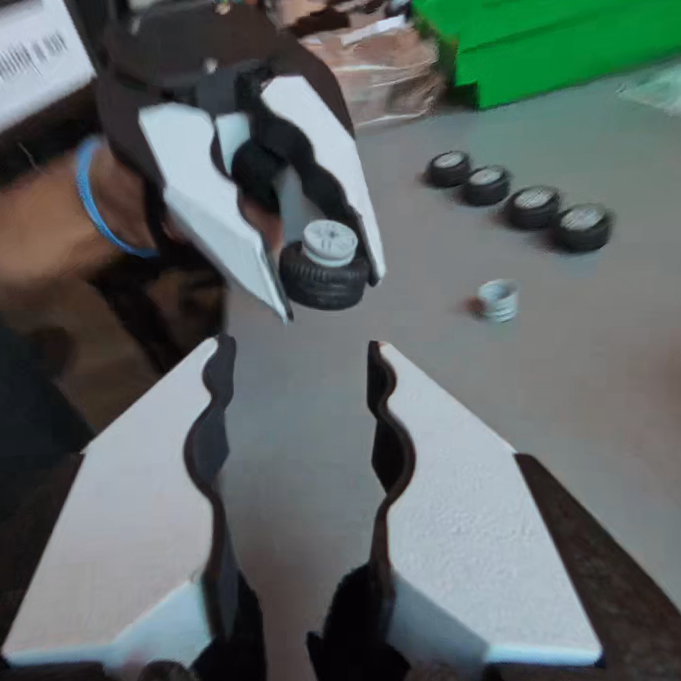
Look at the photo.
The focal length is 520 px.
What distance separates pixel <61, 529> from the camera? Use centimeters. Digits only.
7.2
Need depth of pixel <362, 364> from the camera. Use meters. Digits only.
0.277
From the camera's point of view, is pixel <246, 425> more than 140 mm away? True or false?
true
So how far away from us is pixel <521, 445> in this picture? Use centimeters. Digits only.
21.9
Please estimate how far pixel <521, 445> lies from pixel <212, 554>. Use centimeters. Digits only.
17.6
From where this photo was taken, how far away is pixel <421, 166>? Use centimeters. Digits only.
43.2
